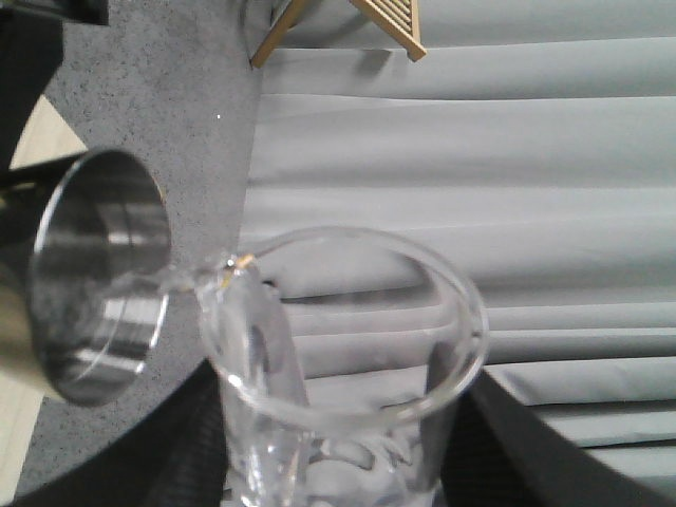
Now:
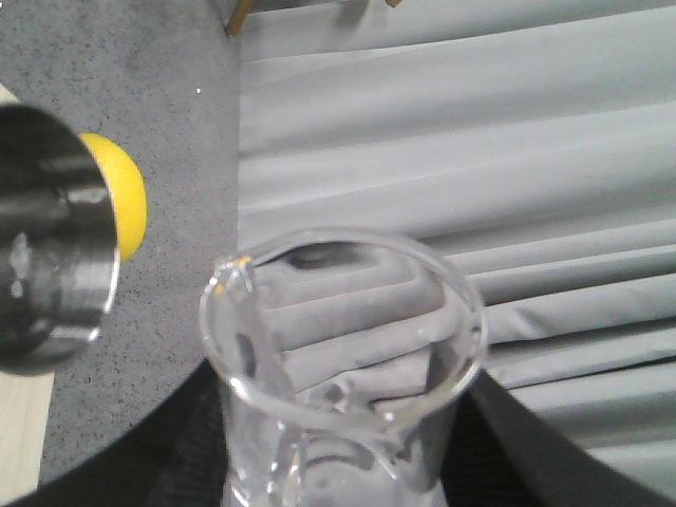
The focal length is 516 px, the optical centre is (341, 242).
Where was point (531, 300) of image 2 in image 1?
[521, 365]
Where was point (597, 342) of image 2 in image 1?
[580, 416]
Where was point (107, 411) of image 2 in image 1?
[88, 426]
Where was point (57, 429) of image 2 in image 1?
[39, 439]
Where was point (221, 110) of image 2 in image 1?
[236, 137]
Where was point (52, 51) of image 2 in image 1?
[90, 64]
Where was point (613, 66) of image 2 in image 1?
[618, 146]
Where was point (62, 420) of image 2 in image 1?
[45, 430]
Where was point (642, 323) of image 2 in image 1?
[626, 402]
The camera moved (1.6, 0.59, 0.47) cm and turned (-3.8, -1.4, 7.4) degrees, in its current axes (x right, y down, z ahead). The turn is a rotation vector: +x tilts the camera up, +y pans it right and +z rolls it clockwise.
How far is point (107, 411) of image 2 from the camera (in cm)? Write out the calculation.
Match in image 1: (88, 426)
Lens distortion: small
With the camera's turn undone = (88, 426) rotated by (3.8, 1.4, -7.4) degrees = (132, 416)
Parallax in x = 132 - 107 = 25 px
Pixels from centre = 132 - 341 = -209 px
Depth = (focal length * move right - pixels from centre * move ahead) / parallax = (516 * 1.6 - (-209) * 0.47) / 25 = (825.6 - (-98.23)) / 25 = 923.83 / 25 = 37.0 cm
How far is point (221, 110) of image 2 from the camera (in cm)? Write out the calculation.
Match in image 1: (236, 137)
Lens distortion: small
With the camera's turn undone = (236, 137) rotated by (3.8, 1.4, -7.4) degrees = (233, 115)
Parallax in x = 233 - 221 = 12 px
Pixels from centre = 233 - 341 = -108 px
Depth = (focal length * move right - pixels from centre * move ahead) / parallax = (516 * 1.6 - (-108) * 0.47) / 12 = (825.6 - (-50.76)) / 12 = 876.36 / 12 = 73.0 cm
